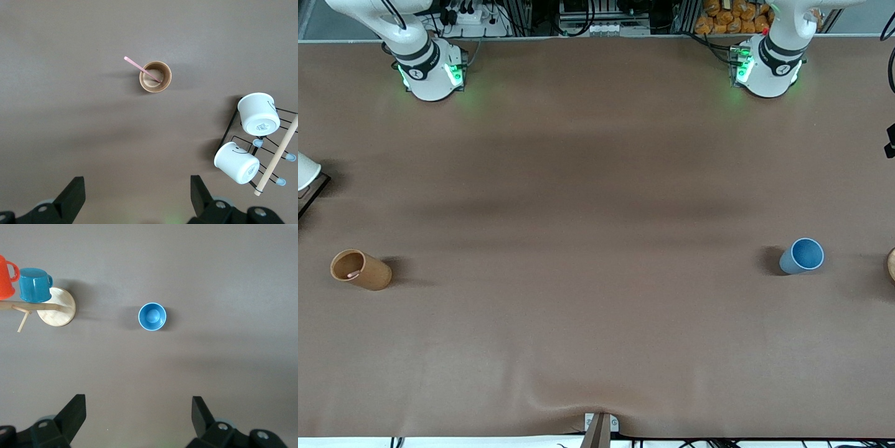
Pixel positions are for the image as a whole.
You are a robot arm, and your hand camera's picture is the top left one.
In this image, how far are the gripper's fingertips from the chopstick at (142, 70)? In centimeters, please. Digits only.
32.5
